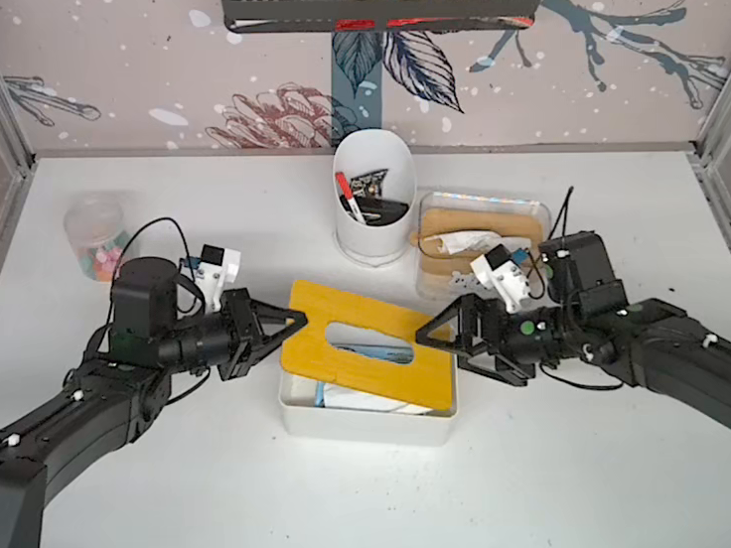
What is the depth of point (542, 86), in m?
1.209
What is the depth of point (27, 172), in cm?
126.2
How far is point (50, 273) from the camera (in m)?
1.081
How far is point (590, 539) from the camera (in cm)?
84.6
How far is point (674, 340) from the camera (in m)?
0.614
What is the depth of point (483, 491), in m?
0.875
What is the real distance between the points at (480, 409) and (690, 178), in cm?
58.3
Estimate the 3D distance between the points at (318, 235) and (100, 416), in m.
0.567
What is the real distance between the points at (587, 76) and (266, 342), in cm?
75.0
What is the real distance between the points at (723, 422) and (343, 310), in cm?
40.4
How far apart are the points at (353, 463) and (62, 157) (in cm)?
73.8
